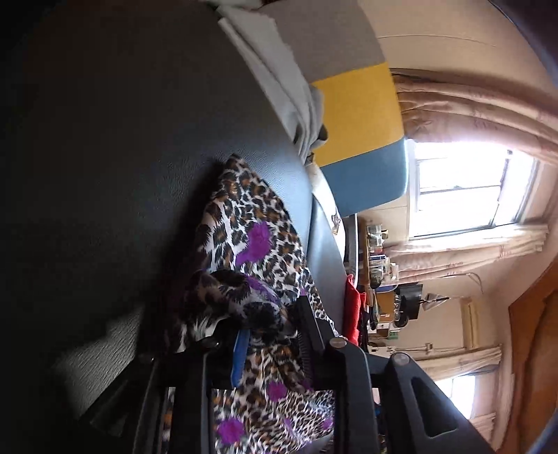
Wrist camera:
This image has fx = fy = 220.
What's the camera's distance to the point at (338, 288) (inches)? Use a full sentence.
The point at (338, 288) lies at roughly 20.2 in from the camera.
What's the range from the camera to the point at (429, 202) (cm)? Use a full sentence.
The point at (429, 202) sits 129.8 cm from the camera.
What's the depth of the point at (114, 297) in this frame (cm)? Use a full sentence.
The range from the camera to the point at (114, 297) is 8.4 cm.
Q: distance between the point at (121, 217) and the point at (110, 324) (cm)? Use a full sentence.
The estimated distance from the point at (110, 324) to the point at (121, 217) is 5.6 cm.
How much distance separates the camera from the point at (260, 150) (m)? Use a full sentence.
The z-distance from the camera to the point at (260, 150) is 0.234 m.
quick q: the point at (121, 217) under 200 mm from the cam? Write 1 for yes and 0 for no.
1
